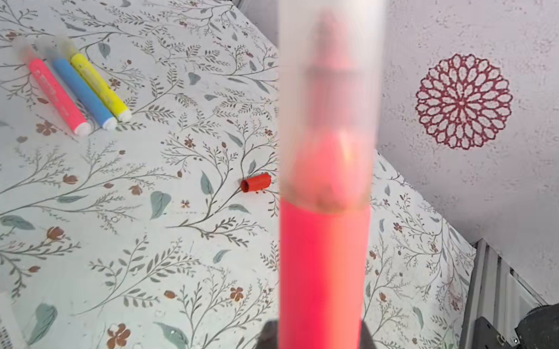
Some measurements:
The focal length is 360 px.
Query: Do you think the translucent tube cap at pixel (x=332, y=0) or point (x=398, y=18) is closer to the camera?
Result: The translucent tube cap at pixel (x=332, y=0).
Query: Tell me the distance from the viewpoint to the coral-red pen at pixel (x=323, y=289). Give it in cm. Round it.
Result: 6 centimeters.
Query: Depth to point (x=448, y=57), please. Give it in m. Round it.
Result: 0.62 meters.
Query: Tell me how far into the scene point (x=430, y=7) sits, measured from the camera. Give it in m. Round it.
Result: 0.61 meters.
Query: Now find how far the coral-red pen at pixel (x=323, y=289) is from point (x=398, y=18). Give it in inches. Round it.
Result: 27 inches.
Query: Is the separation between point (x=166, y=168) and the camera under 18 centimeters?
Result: Nope.
